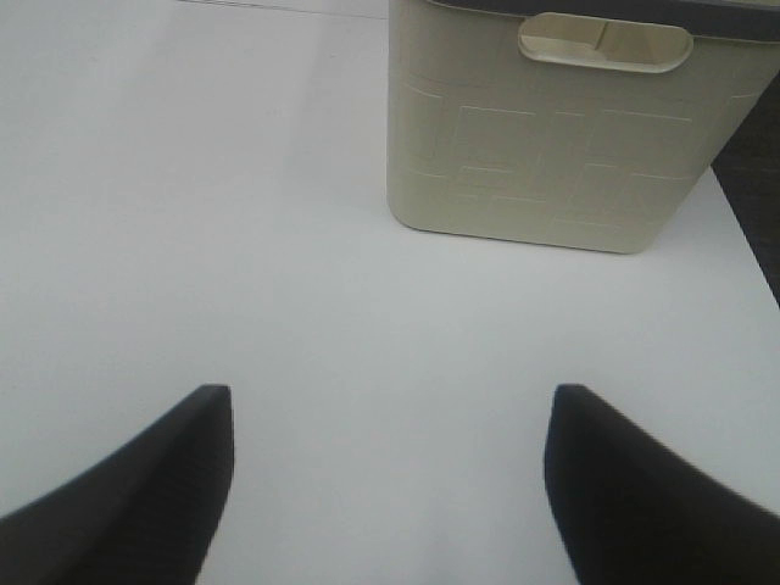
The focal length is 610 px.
* **the beige bin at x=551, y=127 ahead of fingertips along the tool axis:** 274 mm
* **left or right from the gripper to the beige bin:** right
